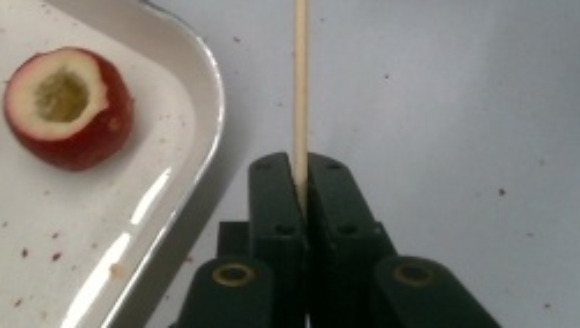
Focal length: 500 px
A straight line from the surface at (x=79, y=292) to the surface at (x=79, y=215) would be 0.8 inches long.
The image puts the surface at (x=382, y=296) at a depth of 2.7 inches.
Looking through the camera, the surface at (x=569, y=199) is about 5.7 inches away.
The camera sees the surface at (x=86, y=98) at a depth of 4.7 inches.
